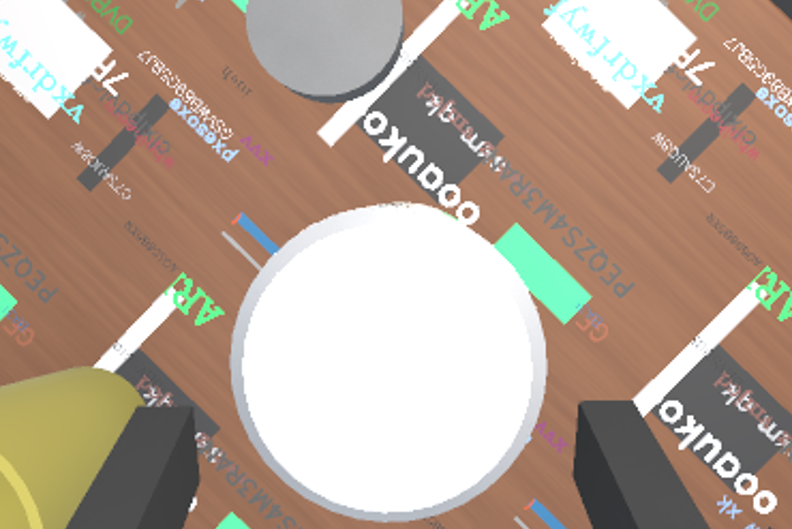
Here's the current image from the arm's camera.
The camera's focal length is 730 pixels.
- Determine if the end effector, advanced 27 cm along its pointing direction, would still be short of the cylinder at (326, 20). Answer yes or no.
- no
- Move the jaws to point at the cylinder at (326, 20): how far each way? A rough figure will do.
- 2 cm to the left; 8 cm up
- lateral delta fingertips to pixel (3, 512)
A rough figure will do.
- 13 cm to the left
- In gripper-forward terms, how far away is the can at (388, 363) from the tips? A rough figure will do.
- 2 cm
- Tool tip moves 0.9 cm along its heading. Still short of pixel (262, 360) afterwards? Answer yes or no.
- yes
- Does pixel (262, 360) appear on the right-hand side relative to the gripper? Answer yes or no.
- no
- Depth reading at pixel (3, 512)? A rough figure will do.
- 25 cm
